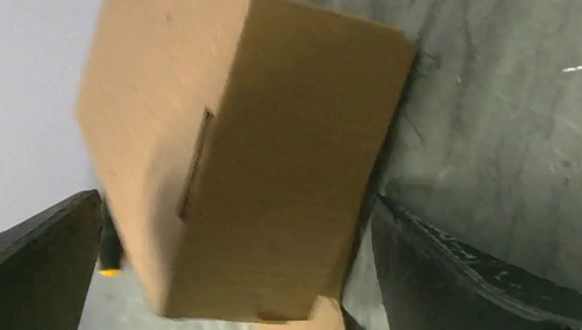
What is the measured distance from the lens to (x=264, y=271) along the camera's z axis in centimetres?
15.0

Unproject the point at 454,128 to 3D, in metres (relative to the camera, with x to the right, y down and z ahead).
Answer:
(0.040, -0.009, 0.126)

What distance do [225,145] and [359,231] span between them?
5.9 cm

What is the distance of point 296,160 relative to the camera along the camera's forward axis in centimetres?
13.5

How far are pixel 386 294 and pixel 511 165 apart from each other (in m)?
0.046

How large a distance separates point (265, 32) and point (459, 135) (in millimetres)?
53

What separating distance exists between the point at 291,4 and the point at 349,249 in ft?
0.270

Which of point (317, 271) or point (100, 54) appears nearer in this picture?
point (317, 271)

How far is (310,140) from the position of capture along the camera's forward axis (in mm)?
134

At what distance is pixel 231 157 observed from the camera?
127mm

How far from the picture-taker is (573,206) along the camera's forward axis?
0.101 m

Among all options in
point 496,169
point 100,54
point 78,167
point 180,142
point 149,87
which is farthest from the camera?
point 78,167

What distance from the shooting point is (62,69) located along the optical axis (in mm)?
607

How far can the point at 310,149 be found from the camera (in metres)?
0.135

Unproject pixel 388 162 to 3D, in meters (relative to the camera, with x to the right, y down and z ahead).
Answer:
(0.028, -0.001, 0.148)

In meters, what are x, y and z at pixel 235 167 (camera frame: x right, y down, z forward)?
(-0.014, 0.001, 0.129)

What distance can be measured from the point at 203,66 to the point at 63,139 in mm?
607

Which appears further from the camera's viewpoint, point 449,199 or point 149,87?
point 149,87

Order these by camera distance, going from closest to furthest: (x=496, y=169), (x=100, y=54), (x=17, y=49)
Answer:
(x=496, y=169), (x=100, y=54), (x=17, y=49)

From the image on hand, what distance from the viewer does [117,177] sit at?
0.626 feet

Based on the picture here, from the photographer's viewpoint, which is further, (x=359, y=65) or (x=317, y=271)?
(x=317, y=271)

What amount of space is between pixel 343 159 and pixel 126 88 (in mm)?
100

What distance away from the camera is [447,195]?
5.07 inches
